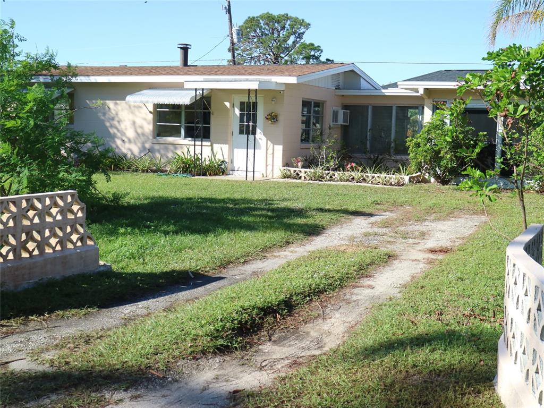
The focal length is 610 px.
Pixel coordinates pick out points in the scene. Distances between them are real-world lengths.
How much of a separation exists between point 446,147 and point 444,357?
11.9 metres

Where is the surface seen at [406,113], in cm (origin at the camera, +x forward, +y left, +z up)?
(2002, -442, 295)

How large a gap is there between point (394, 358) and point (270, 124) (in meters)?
14.0

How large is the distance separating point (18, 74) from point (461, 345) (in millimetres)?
7260

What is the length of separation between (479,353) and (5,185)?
6.45 metres

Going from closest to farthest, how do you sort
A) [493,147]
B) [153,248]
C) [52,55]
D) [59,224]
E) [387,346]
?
[387,346], [59,224], [153,248], [52,55], [493,147]

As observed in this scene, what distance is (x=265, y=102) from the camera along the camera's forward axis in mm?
17953

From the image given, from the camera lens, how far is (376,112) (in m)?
20.5

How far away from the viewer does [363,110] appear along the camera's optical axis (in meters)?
20.8

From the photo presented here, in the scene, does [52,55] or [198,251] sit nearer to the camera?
[198,251]

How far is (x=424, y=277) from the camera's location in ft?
22.6

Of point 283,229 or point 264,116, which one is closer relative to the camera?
point 283,229

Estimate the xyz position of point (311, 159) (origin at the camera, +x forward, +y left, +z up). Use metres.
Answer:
(19.20, -1.23, 1.41)

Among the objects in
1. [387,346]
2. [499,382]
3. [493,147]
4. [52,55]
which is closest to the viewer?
[499,382]

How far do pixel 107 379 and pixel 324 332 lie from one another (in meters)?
1.92

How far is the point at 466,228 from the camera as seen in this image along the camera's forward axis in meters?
10.4

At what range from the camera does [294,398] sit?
388 centimetres

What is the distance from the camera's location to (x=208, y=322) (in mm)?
5059

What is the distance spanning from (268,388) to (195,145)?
1504 cm

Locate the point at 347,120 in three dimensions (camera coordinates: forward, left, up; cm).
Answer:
(2077, -256, 283)

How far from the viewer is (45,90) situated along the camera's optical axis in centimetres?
908

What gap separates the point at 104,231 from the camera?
28.6 feet

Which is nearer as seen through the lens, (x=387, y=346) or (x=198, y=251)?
(x=387, y=346)
